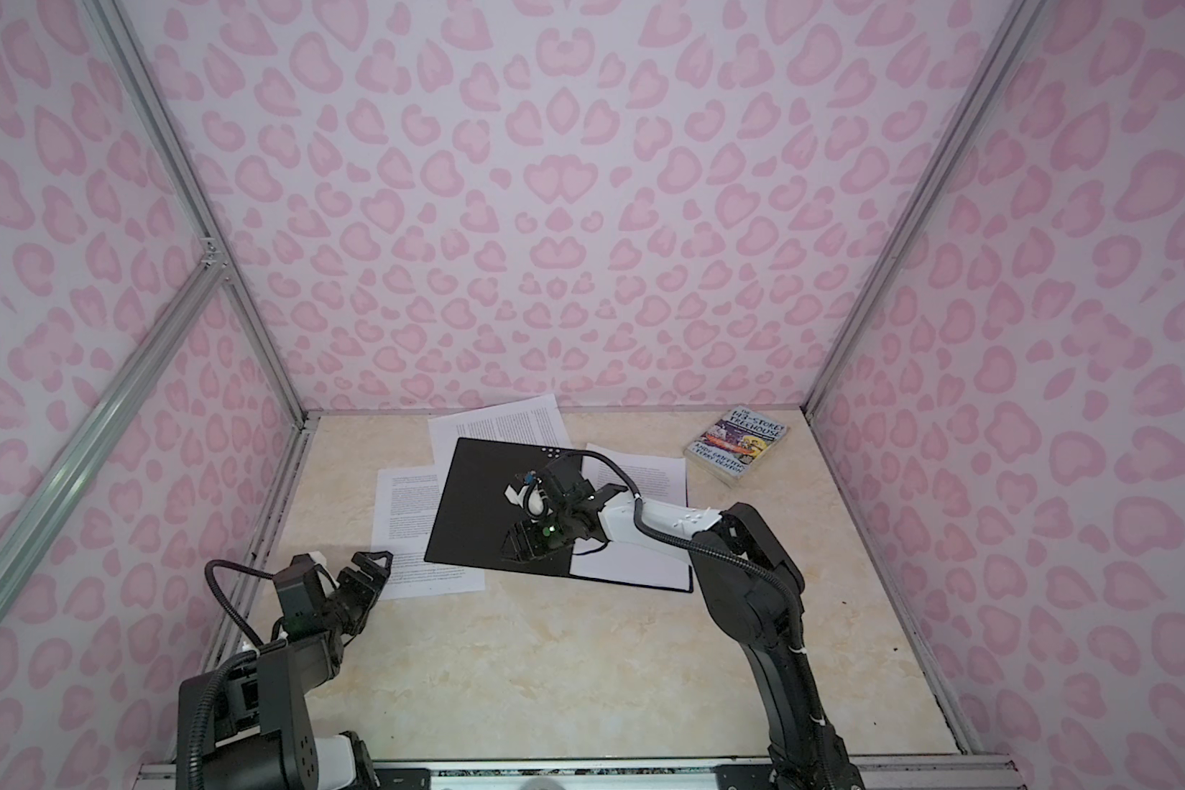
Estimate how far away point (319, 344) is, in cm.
113.1
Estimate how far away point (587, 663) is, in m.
0.872
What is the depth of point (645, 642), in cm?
89.6
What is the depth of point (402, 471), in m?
1.131
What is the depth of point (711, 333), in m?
1.121
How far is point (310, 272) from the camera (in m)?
0.999
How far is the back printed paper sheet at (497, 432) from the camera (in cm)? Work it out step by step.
Edges: (432, 446), (562, 418)
True span ≈ 29.9 cm
Span in pixels = √((562 - 432)² + (446 - 418)²) = 133 px
Focal length ≈ 540 px
Depth = focal length × true span / span in pixels = 540 × 29.9 / 133 = 121.4 cm
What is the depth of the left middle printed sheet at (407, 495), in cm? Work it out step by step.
Edges: (374, 495), (440, 495)
True span ≈ 13.3 cm
Span in pixels = 440 - 374 = 66 px
Depth = focal length × true span / span in pixels = 540 × 13.3 / 66 = 108.8 cm
